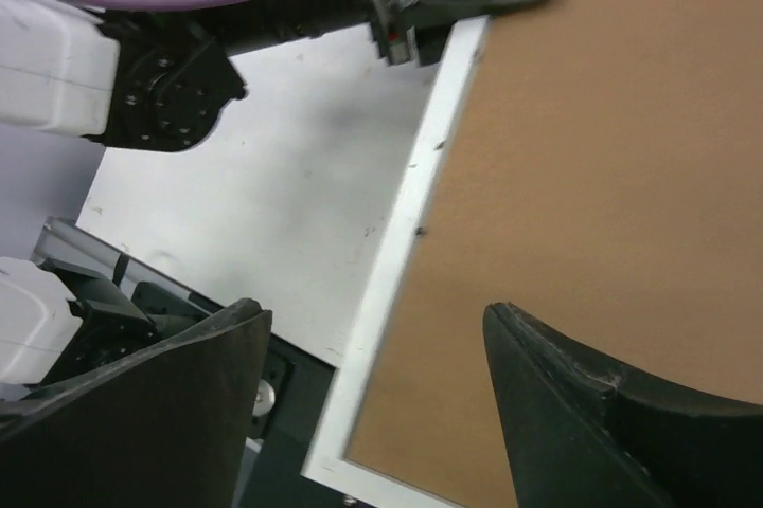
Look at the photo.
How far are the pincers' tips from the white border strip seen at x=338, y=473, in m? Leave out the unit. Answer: 0.127
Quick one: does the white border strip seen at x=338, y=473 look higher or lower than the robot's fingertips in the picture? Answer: lower
